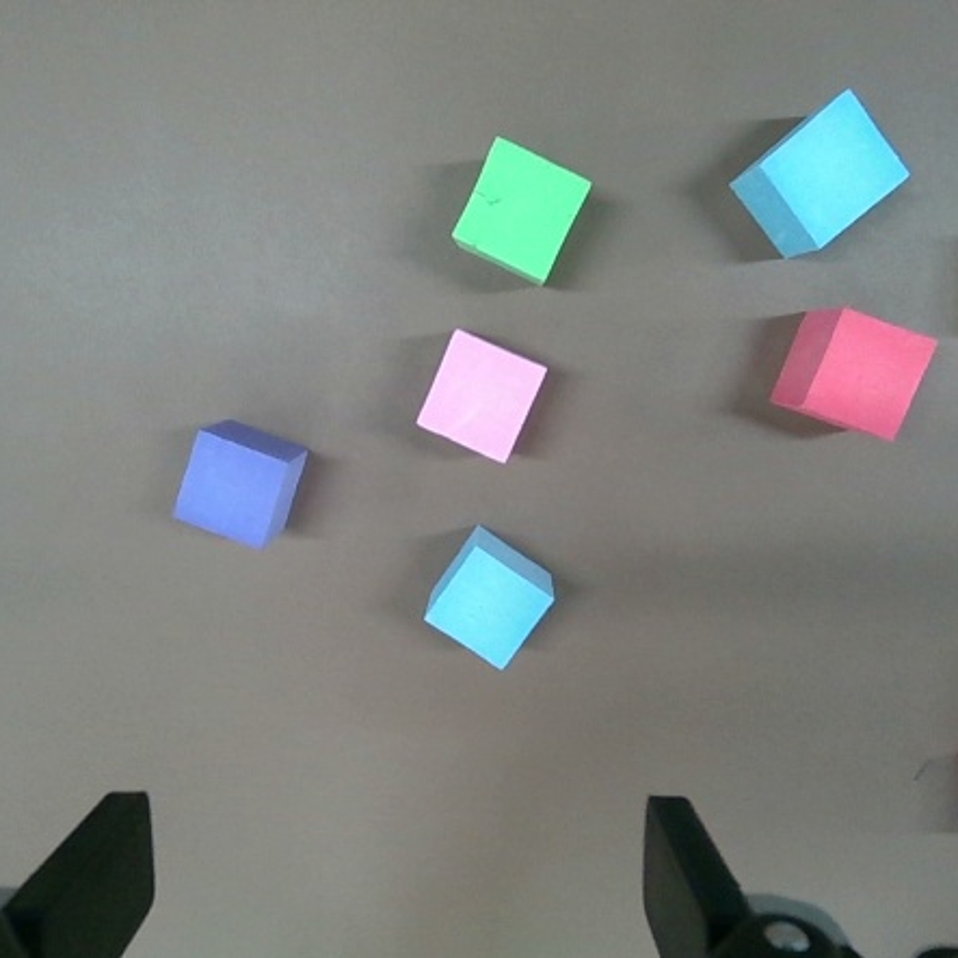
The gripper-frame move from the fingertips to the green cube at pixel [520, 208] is 4.9cm right, 21.5cm up and 33.1cm forward.
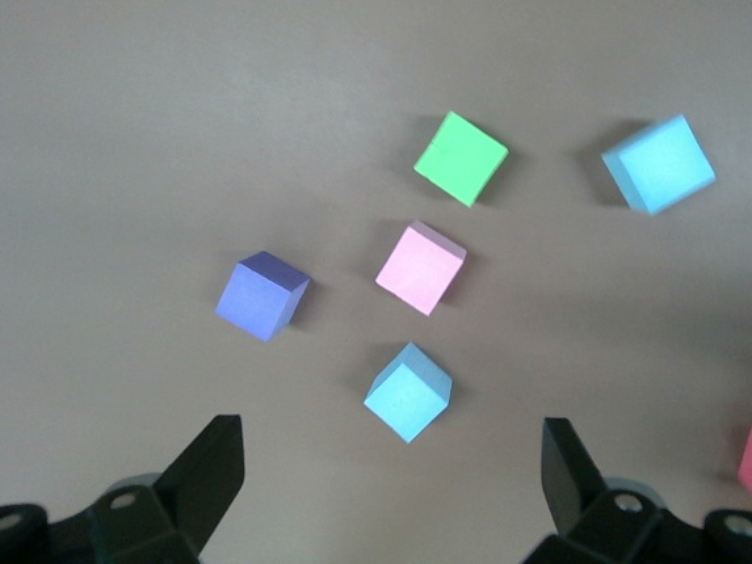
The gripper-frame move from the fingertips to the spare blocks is 0.7cm right, 2.2cm up and 30.8cm forward.
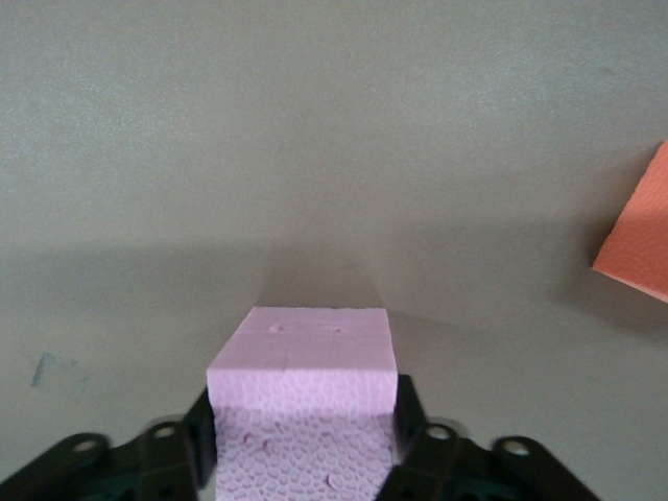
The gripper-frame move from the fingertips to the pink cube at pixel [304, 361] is 0.0cm left, 3.1cm up and 3.3cm back.
